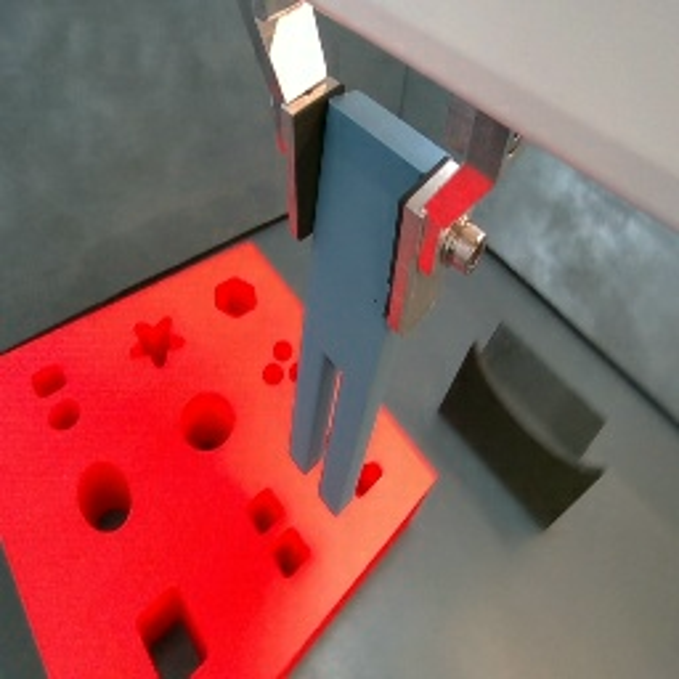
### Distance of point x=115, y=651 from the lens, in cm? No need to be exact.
Approximately 20 cm

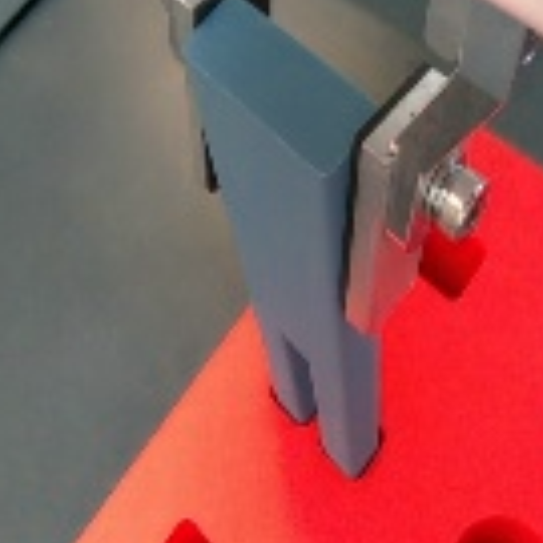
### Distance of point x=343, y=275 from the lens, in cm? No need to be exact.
Approximately 13 cm

